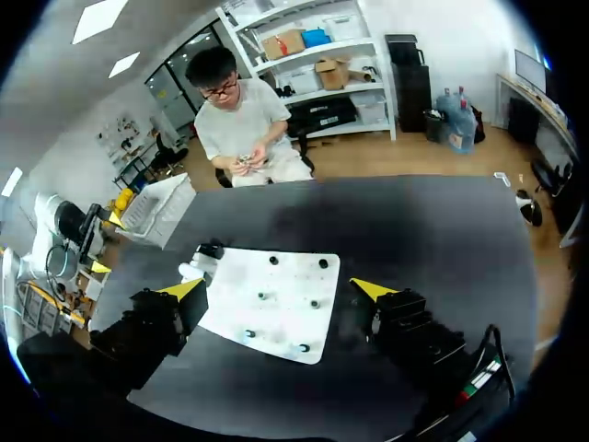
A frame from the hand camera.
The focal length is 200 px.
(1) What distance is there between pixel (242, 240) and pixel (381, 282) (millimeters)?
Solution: about 262 mm
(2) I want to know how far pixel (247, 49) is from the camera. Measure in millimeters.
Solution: about 1412 mm
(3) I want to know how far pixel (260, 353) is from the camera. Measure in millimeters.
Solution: about 218 mm
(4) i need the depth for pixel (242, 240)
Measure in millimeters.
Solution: about 375 mm
